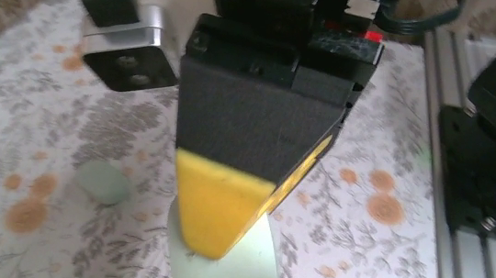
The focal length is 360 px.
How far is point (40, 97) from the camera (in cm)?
52.1
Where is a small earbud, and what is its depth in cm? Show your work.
Location: (104, 182)
Edges: (90, 195), (117, 168)
Span in the image = √((117 − 90)² + (195 − 168)²) = 38 px
Real span ≈ 4.4 cm
Depth = focal length × real span ÷ span in the image = 360 × 4.4 ÷ 38 = 41.7 cm
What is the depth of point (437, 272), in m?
0.35
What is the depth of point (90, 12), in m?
0.15
